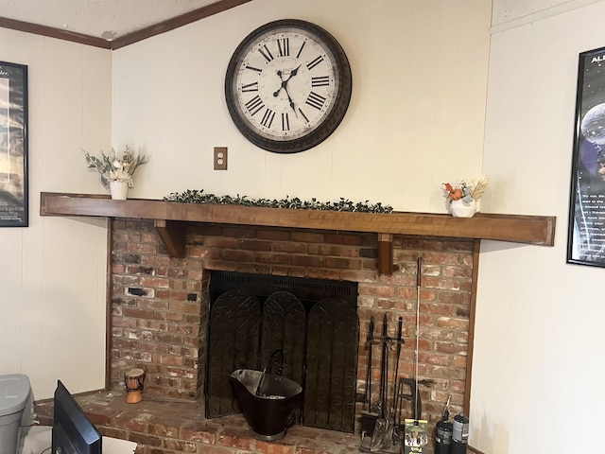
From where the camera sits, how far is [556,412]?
1850 mm

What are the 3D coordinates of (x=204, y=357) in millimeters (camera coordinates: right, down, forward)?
(-591, 786, 2693)

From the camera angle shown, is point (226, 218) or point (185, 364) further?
point (185, 364)

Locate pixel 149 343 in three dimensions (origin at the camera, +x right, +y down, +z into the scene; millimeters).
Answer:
(-921, 704, 2688)

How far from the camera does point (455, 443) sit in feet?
6.86

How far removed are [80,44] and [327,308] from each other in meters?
2.04

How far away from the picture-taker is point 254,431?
2.31 metres

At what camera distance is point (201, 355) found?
267 centimetres

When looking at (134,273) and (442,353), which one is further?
(134,273)

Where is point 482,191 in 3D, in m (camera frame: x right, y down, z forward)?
(0.83, -0.16, 2.04)

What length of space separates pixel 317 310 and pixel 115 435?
1292mm

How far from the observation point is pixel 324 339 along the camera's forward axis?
2404mm

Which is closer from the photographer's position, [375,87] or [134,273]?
[375,87]

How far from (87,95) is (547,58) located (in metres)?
2.38

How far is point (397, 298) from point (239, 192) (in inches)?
40.1

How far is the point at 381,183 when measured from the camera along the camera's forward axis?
7.35 feet

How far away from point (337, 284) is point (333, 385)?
0.54 m

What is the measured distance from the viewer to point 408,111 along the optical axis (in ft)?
7.18

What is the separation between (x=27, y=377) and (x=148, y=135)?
1.44m

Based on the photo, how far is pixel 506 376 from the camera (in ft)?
6.72

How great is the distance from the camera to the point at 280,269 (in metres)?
2.48
